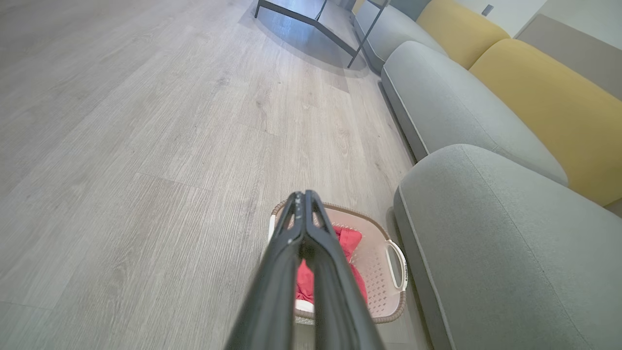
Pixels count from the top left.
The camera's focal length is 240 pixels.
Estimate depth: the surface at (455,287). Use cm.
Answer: 51.4 centimeters
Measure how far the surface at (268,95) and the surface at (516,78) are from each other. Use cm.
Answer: 153.3 centimeters
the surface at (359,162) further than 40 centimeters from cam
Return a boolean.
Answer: true
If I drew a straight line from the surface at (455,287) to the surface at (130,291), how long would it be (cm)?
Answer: 65.8 centimeters
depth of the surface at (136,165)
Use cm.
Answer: 58.0 centimeters
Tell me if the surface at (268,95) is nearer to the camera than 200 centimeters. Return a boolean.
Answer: true
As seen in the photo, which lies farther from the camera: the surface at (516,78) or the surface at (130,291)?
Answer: the surface at (516,78)
